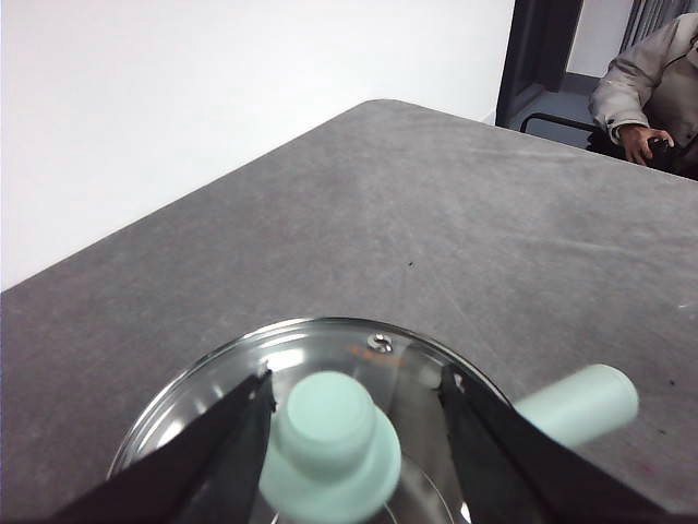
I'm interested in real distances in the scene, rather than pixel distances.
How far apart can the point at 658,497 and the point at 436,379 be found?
0.209 metres

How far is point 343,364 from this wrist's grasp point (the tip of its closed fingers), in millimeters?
120

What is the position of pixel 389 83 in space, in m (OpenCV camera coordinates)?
(0.059, -0.324, 0.898)

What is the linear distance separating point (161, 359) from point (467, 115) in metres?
1.050

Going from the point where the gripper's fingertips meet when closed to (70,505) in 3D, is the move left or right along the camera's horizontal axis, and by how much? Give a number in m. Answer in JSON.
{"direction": "left", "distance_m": 0.042}

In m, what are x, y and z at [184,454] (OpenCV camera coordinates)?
(-0.028, 0.032, 0.082)

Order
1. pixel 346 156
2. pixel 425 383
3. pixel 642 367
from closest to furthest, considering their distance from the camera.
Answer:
pixel 425 383
pixel 642 367
pixel 346 156

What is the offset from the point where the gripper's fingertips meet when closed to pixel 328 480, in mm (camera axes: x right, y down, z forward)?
(-10, 39, 33)

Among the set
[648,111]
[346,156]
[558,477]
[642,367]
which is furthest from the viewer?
[648,111]

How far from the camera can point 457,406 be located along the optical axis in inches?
4.05

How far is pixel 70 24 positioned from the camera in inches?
17.13

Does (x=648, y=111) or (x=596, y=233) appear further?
(x=648, y=111)

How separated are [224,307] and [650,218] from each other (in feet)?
1.602

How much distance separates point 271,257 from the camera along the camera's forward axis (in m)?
0.514

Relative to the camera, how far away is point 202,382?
0.218m

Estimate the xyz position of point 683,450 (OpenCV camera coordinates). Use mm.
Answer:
(232, 133, 353)

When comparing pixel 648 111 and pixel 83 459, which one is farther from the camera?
pixel 648 111

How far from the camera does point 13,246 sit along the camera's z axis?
18.28 inches

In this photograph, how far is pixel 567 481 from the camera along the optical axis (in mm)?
73

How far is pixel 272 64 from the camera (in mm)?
649

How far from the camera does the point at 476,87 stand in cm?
123.3

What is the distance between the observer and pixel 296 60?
681 mm

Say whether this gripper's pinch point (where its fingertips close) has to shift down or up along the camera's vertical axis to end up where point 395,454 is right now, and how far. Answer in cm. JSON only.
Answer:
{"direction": "down", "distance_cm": 3.6}

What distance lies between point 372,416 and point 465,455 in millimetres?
61

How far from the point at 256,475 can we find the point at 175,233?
18.70 inches

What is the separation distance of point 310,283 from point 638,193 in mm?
433

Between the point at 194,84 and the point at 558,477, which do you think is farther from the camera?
the point at 194,84
